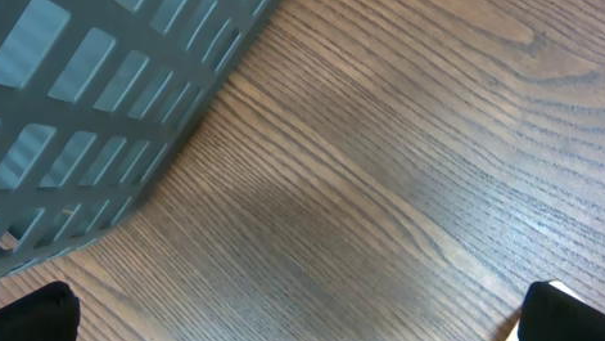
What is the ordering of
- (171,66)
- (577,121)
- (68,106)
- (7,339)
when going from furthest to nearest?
(577,121)
(171,66)
(68,106)
(7,339)

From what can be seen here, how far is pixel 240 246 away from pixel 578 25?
0.238m

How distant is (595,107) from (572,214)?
61 millimetres

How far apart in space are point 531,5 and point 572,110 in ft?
0.215

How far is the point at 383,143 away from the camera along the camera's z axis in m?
0.253

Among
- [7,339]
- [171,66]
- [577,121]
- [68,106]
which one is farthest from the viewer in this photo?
[577,121]

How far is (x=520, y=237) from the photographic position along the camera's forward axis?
0.237 m

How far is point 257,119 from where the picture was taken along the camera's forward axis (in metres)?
0.268

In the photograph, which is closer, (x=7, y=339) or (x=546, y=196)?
(x=7, y=339)

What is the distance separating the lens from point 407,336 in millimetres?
244

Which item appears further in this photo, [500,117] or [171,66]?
[500,117]

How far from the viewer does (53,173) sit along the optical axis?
0.540 feet

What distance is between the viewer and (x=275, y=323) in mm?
257

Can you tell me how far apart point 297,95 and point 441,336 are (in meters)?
0.165

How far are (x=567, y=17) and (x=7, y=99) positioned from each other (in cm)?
27.6

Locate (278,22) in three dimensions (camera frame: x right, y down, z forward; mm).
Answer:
(-16, -97, 270)

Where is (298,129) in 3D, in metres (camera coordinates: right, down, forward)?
(-0.003, -0.026, 0.263)

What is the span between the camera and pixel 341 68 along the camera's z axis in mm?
261

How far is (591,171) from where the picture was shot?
0.763ft

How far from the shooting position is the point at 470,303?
9.41 inches

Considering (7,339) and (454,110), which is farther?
(454,110)

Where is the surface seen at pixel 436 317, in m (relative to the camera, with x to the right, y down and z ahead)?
(0.076, 0.084, 0.242)

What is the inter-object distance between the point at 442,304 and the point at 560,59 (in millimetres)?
155
